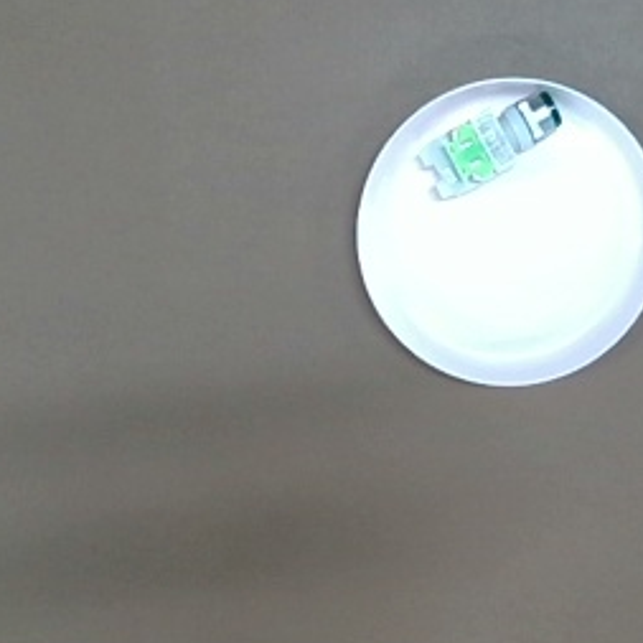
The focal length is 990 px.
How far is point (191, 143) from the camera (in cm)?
60.2
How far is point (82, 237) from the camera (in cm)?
61.2
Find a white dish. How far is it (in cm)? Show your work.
Position in the image: (540, 298)
Endpoints: (510, 80), (510, 385)
Size in pixels = 385 - 80 = 305 px
Physical size ≈ 18.3 cm
Depth = focal length * physical size / size in pixels = 990 * 18.3 / 305 = 59.4 cm
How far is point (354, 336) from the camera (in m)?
0.62
